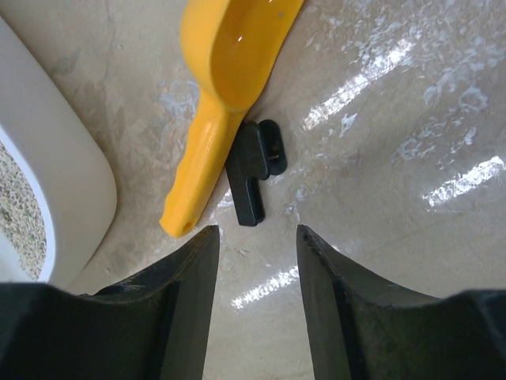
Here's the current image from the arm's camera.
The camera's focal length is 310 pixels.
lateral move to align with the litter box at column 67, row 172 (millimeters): left 129
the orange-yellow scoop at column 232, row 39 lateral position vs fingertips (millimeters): left 12
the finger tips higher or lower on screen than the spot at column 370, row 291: higher
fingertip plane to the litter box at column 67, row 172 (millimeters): 64
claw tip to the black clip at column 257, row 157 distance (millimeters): 59
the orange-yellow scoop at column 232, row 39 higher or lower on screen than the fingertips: higher
